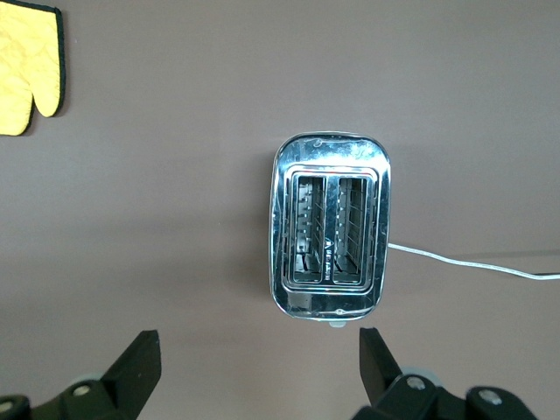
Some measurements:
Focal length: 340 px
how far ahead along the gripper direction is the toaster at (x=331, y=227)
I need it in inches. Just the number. 11.4
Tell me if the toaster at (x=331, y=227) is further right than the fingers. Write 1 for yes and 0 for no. 1
